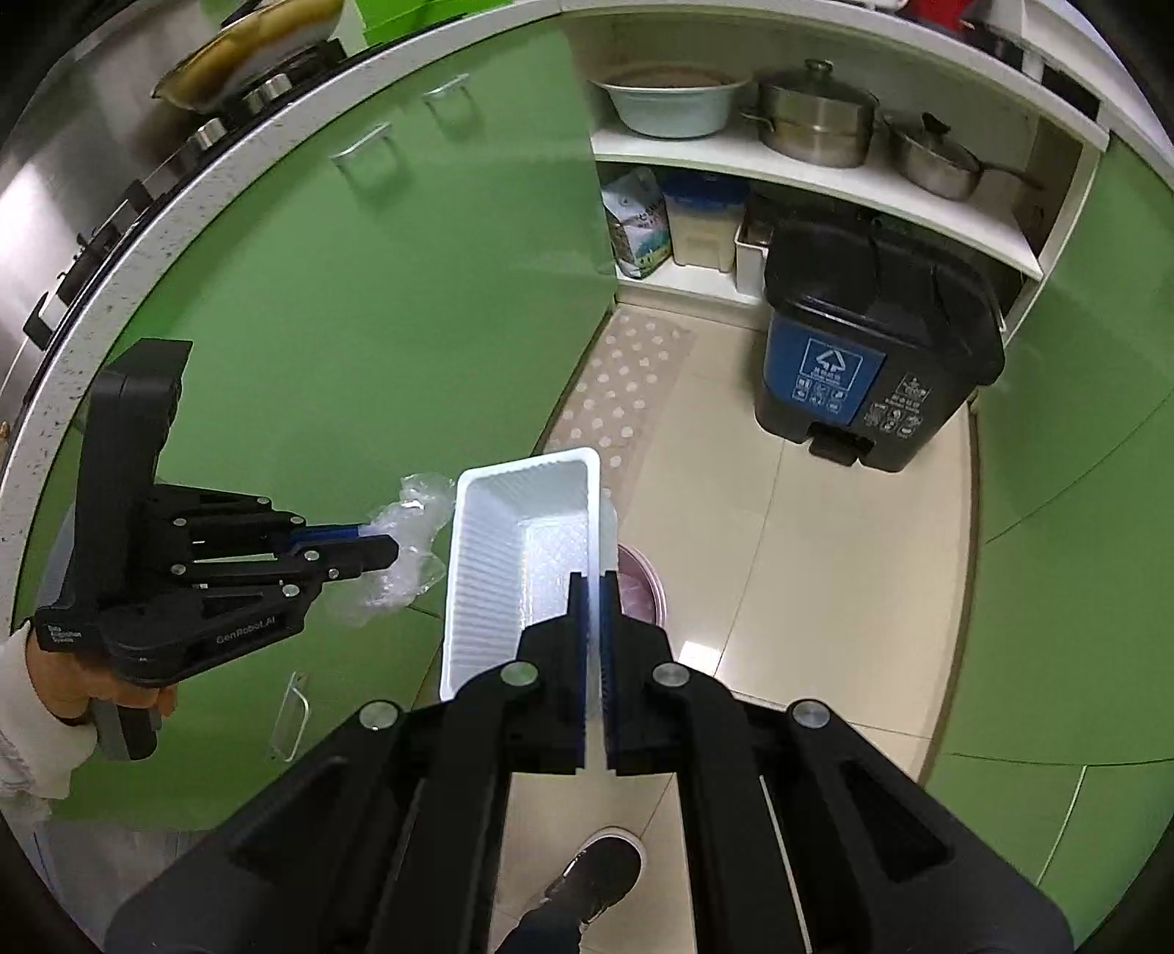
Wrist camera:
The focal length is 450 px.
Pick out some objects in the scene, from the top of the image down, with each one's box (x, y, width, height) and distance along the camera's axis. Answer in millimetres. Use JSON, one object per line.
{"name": "food bag", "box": [602, 167, 69, 111], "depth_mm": 855}
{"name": "plastic storage container", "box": [662, 171, 87, 101], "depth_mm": 805}
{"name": "plastic storage container", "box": [735, 213, 38, 85], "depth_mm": 803}
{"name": "black trash bin", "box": [756, 214, 248, 258], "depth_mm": 505}
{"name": "polka dot floor mat", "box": [545, 304, 149, 214], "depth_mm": 956}

